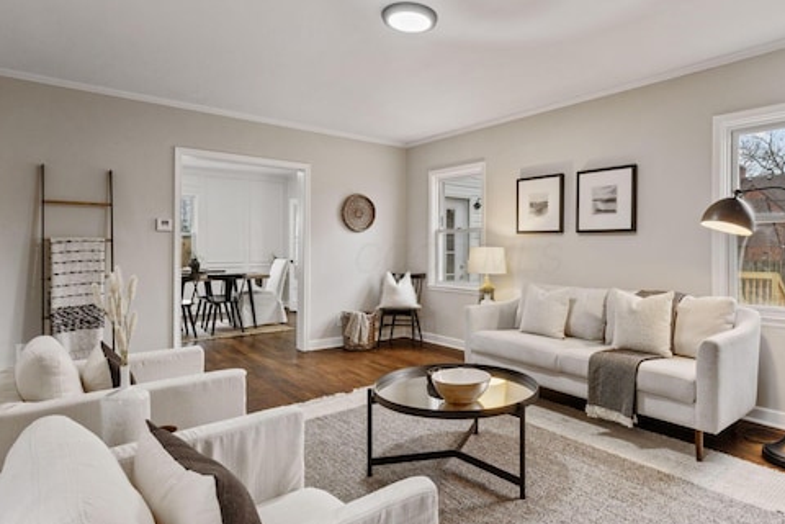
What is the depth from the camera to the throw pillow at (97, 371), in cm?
233.2
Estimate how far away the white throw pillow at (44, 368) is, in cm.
207.8
